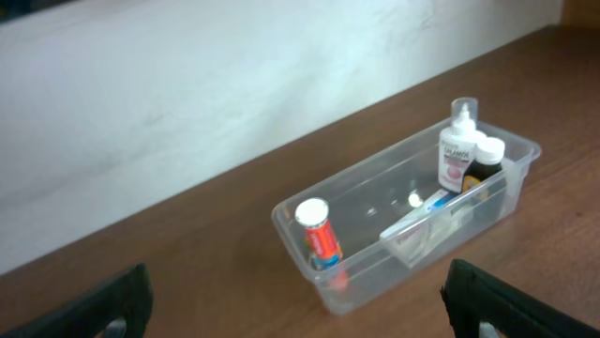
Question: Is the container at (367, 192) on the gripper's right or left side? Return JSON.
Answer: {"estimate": "right"}

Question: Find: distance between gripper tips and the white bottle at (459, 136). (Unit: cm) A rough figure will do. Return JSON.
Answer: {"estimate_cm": 39}

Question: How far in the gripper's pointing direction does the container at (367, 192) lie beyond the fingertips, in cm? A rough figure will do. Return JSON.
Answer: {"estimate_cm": 31}

